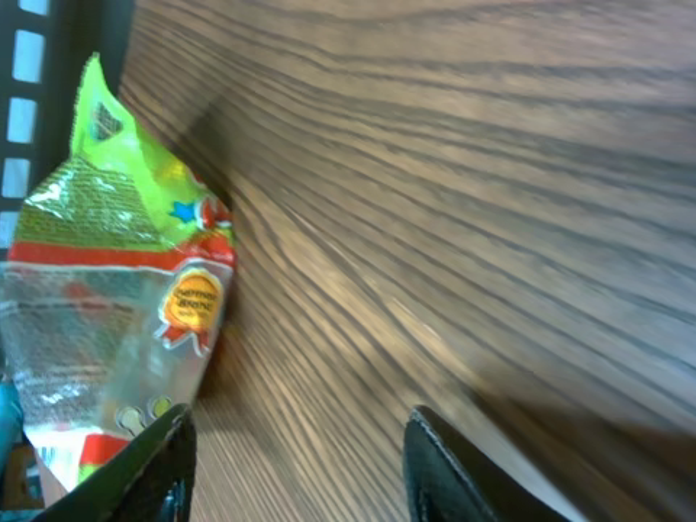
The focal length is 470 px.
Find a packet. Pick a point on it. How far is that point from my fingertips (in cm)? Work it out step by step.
Where the fingertips would meet: at (296, 431), depth ≈ 9.5 cm
Packet: at (116, 273), depth ≈ 17.3 cm
Ahead = object depth - fingertip depth = 17.3 - 9.5 = 7.8 cm
Right of the fingertips ≈ -6.6 cm
Down from the fingertips ≈ -3.0 cm
Straight-line distance = √(ahead² + right² + down²) = √(7.8² + (-6.6)² + (-3.0)²) = 10.6 cm
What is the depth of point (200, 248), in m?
0.177
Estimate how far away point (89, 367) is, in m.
0.155
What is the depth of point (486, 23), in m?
0.103
